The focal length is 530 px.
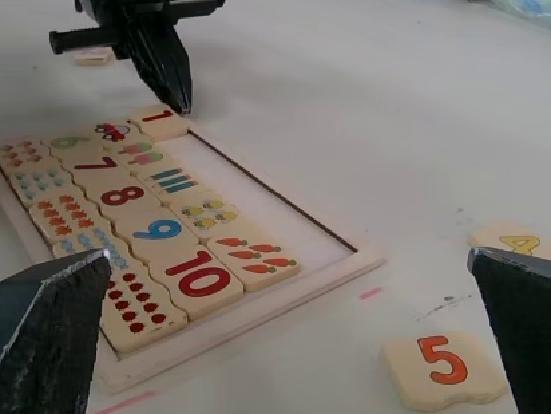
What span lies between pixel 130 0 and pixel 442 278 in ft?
0.826

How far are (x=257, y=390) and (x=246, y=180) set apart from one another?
13.7cm

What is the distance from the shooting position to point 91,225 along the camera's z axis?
23.2cm

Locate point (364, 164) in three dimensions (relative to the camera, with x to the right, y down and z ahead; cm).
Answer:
(5.1, -2.4, 30.9)

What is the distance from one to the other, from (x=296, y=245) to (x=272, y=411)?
87 millimetres

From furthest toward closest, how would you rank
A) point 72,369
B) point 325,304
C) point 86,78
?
1. point 86,78
2. point 325,304
3. point 72,369

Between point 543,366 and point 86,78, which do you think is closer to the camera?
point 543,366

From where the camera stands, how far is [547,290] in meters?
0.080

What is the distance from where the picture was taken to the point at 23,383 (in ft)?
0.202

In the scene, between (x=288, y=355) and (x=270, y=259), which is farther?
(x=270, y=259)

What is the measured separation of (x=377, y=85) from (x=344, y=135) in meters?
0.104

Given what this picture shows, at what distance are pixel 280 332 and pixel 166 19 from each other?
242mm

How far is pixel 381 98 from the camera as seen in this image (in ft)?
1.304

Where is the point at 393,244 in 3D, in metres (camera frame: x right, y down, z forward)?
(0.054, 0.018, 0.243)

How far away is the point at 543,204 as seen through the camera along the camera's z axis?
28.1cm

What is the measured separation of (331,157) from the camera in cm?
31.3

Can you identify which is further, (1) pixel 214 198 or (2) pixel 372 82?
(2) pixel 372 82

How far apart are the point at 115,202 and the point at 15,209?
48 millimetres

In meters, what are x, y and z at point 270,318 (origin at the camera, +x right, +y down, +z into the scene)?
(-0.002, 0.042, 0.195)

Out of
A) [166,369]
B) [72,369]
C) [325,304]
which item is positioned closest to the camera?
[72,369]

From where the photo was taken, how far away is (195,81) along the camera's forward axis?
0.408m

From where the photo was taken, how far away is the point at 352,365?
18.1 centimetres

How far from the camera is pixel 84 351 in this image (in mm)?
84
